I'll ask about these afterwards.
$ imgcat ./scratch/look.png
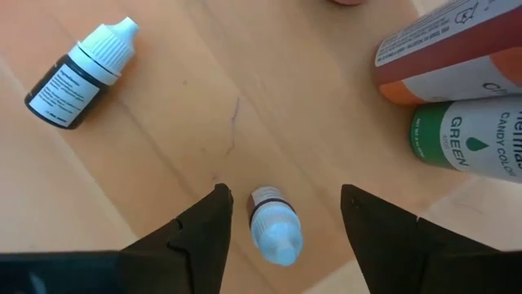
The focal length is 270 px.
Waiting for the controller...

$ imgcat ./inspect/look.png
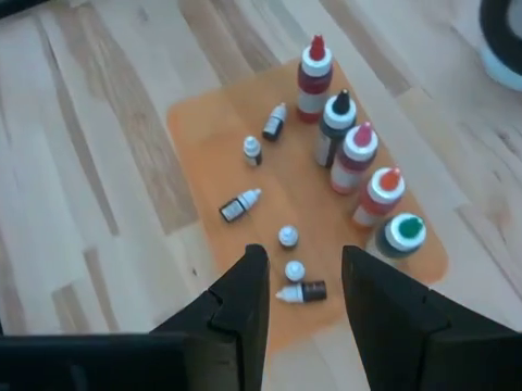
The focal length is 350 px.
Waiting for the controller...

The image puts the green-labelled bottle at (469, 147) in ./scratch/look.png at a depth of 0.093 meters.
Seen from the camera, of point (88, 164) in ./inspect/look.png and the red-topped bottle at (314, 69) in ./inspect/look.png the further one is point (88, 164) in ./inspect/look.png.
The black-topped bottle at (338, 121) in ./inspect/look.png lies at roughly 0.308 meters from the camera.
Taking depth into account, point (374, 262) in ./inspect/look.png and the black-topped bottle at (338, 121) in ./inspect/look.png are 0.236 meters apart.
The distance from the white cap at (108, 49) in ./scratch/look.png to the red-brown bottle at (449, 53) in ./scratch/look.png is 0.117 meters.
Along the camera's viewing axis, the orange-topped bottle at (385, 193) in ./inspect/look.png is 0.281 meters out.
